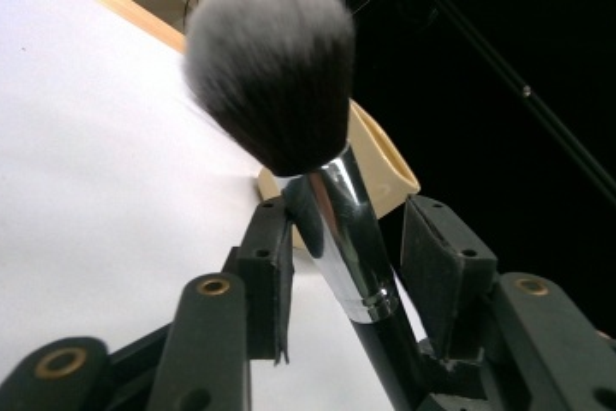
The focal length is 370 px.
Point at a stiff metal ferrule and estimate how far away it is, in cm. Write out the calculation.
Position in the image: (325, 194)
Endpoints: (310, 253), (377, 227)
Size in the image = sqrt((377 - 310)^2 + (253 - 227)^2) = 72 px
True size: about 1.7 cm
Depth = focal length * true size / size in the image = 370 * 1.7 / 72 = 8.7 cm
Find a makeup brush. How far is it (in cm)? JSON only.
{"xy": [269, 53], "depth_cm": 6.6}
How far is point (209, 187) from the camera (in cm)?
26.9
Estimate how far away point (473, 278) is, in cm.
7.4
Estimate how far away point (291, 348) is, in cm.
23.5
